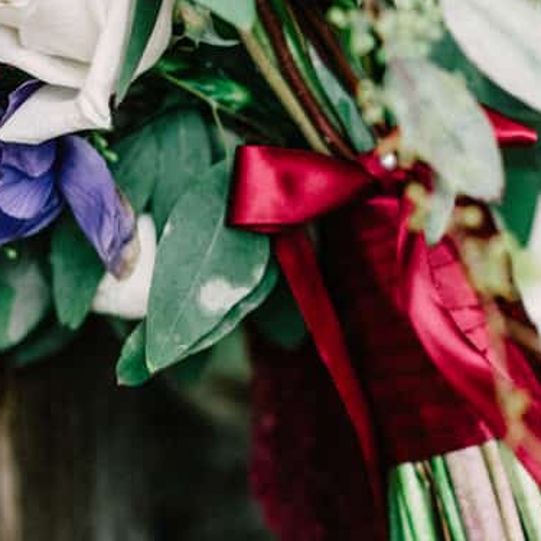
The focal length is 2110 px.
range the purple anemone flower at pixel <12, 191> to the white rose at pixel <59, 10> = 62 mm.
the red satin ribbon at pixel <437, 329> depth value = 636 mm.
